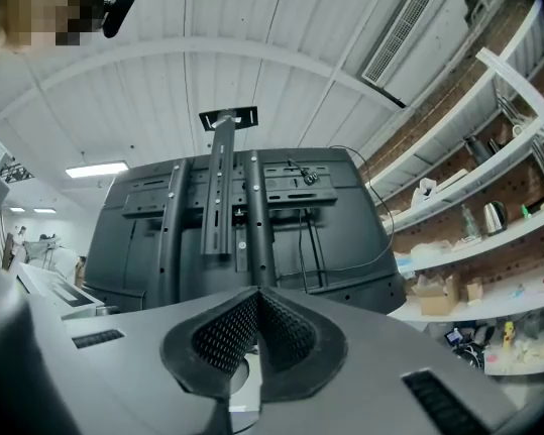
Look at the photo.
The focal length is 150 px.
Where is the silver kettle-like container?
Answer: On a shelf on the right
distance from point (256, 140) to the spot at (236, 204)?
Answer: 193.3 centimeters
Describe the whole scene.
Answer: This is a wide-angle view of an indoor workshop with a white ribbed ceiling and lit ceiling panels. The back of a large black screen-like panel with mounting rails fills the middle, with white shelves of assorted items against a brown wall on the right. Part of a grey and black gripper shows at the bottom.
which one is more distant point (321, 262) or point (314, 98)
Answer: Point (314, 98)
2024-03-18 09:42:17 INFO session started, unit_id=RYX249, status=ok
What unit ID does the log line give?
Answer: RYX249
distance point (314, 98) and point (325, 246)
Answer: 181.7 centimeters
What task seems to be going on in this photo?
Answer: A gripper is being held or moved around a workshop, but no specific task is clear.
